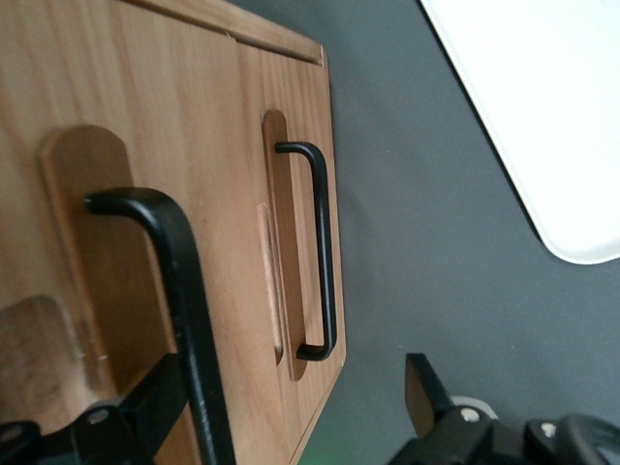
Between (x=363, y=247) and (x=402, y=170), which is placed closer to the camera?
(x=402, y=170)

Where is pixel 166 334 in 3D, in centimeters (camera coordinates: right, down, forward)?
(-6.1, 4.2, 15.3)

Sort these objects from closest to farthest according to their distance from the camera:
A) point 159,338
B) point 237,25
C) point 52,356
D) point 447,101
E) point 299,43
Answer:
point 52,356 < point 159,338 < point 237,25 < point 299,43 < point 447,101

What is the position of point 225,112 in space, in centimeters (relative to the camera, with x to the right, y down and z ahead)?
(-4.8, -6.5, 20.0)

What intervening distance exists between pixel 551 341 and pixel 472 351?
0.243ft

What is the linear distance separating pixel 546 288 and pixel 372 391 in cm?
23.1

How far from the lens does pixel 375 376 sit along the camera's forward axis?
44.6 centimetres

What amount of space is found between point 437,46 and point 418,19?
0.027 m

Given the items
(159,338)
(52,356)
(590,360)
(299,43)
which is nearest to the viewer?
(52,356)

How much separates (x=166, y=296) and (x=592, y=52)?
0.341 meters

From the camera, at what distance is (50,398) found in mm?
116

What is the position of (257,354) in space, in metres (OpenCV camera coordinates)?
(-0.037, 0.079, 0.242)

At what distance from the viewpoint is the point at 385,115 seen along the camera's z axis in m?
0.350

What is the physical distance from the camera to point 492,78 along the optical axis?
306 millimetres

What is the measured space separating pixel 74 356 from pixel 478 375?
1.280 feet

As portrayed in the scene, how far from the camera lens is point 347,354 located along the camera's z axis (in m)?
0.452

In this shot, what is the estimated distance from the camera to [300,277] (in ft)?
0.983

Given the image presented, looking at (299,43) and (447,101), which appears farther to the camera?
(447,101)

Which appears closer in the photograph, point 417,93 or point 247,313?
point 247,313

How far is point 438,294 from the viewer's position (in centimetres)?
38.5

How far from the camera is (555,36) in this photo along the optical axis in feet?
0.930

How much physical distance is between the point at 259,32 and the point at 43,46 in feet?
0.492

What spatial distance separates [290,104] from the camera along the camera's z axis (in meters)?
0.277
